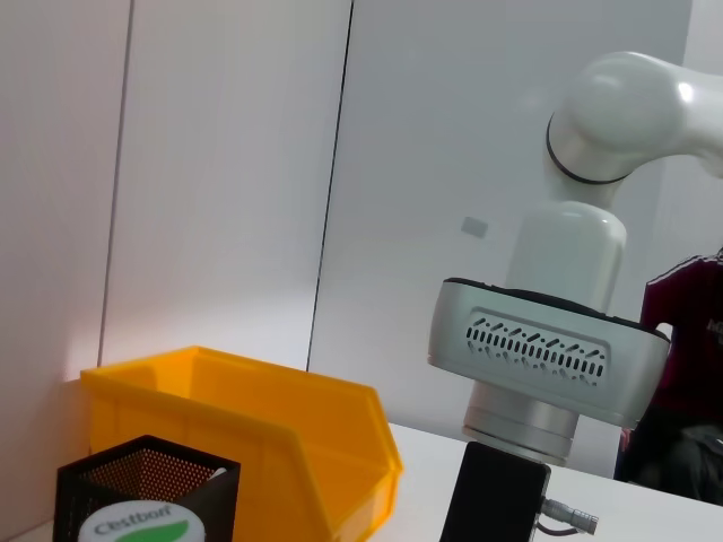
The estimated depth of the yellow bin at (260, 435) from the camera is 453 millimeters.
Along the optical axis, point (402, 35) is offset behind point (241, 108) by 192 millimeters.
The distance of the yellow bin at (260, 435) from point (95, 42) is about 302 millimeters.
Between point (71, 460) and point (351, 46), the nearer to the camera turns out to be point (71, 460).
